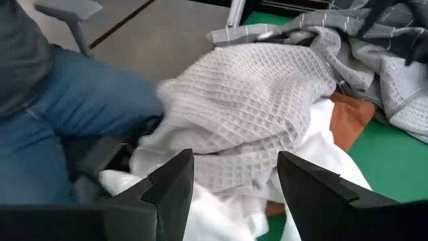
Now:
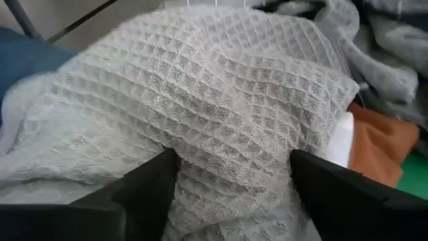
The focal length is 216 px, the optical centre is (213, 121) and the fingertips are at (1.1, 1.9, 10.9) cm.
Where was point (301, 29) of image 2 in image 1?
[303, 53]
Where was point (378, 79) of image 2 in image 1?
[349, 78]
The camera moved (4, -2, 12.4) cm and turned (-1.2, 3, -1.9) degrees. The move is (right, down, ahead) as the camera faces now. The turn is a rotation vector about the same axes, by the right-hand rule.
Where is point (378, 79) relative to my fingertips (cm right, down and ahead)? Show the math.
In image 1: (349, 78)
Lens distortion: small
With the camera's turn undone = (349, 78) rotated by (1.2, -3, 1.9) degrees = (336, 79)
Parallax in x = 336 − 378 = -42 px
Pixels from centre = 336 − 213 = 123 px
Depth = (focal length × move right − pixels from centre × move ahead) ÷ parallax = (216 × 4 − 123 × 12.4) ÷ (-42) = (864 − 1525.2) ÷ (-42) = -661.2 ÷ (-42) = 15.7 cm
Right of the camera ≈ 12.1 cm
Down from the camera ≈ -3.2 cm
Offset = (right, down, depth) − fingertips = (12.1, -3.2, 15.7) − (1.1, 1.9, 10.9) = (11.0, -5.1, 4.8) cm
Is that point where the fingertips would close? no
